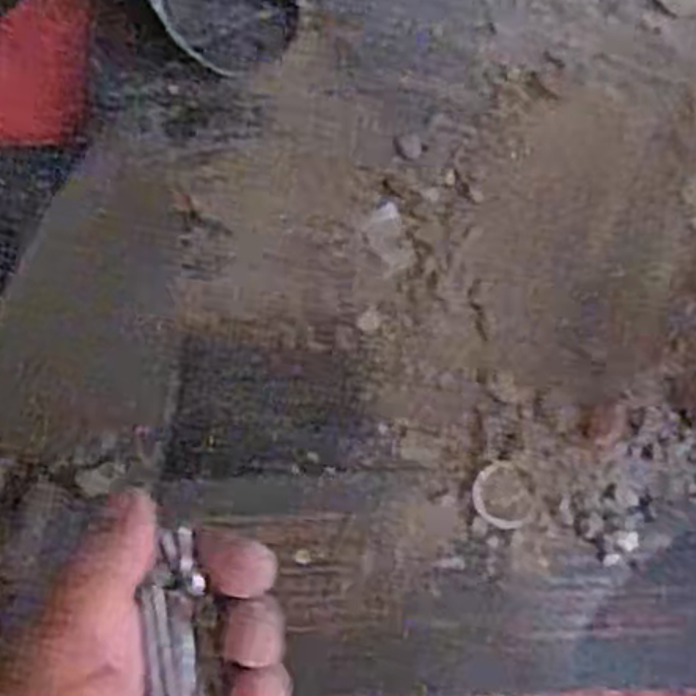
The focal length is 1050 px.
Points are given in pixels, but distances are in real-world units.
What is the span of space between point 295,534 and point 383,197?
14.1 centimetres

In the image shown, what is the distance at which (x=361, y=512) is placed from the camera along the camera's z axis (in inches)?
16.13

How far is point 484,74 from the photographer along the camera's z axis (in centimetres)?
45.5

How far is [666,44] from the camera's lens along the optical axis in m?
0.47

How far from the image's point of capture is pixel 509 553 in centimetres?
40.6

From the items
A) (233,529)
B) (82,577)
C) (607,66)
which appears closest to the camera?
(82,577)

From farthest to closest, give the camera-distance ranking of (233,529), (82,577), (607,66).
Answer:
1. (607,66)
2. (233,529)
3. (82,577)

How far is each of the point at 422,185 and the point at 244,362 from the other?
0.10 metres

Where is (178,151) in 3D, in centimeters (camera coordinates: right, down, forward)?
(-7.2, -8.3, 44.2)

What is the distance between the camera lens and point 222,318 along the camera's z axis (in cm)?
42.2

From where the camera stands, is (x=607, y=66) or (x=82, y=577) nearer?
(x=82, y=577)

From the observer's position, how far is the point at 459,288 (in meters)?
0.42

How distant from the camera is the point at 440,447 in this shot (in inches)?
16.11

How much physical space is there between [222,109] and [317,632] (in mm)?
219

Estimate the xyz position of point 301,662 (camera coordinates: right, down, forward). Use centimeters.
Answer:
(-1.8, 11.9, 40.5)

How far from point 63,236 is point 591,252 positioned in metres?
0.22

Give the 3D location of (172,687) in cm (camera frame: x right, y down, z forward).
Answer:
(-5.3, 10.1, 31.7)

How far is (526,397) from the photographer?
40.6 centimetres

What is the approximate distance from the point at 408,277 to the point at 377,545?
0.11 metres

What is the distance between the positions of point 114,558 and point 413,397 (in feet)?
0.49

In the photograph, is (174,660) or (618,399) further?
(618,399)

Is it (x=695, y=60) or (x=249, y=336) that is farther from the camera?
(x=695, y=60)

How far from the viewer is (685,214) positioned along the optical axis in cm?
44.5
